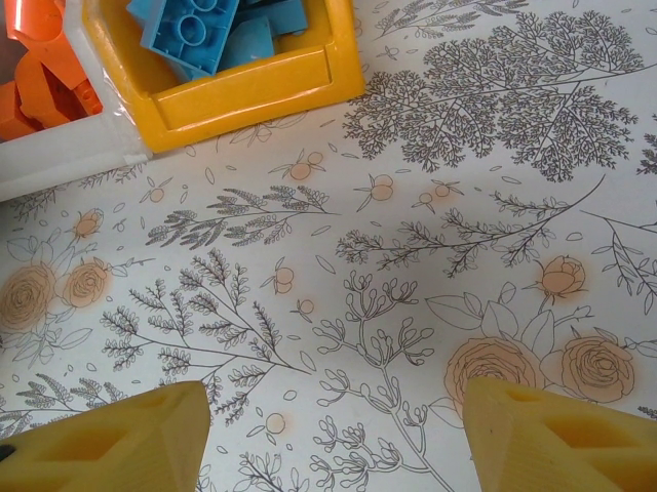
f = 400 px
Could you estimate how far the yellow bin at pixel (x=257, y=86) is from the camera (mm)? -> 199 millimeters
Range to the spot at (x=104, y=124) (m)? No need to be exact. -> 0.21 meters
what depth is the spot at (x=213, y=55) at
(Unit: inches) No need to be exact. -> 8 inches
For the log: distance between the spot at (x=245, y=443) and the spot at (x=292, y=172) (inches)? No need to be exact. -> 5 inches
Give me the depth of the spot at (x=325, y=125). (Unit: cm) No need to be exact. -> 23 centimeters
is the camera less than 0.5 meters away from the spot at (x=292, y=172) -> yes
